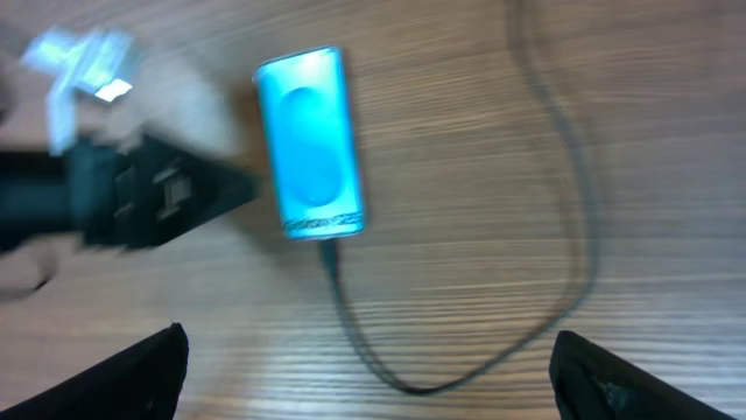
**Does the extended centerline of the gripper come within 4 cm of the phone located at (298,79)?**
No

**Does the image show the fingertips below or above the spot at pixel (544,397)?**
Above

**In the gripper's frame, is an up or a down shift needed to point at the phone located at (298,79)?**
Up

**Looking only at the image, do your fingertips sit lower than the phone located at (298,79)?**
Yes

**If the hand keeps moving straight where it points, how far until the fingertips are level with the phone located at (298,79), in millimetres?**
Roughly 239 mm

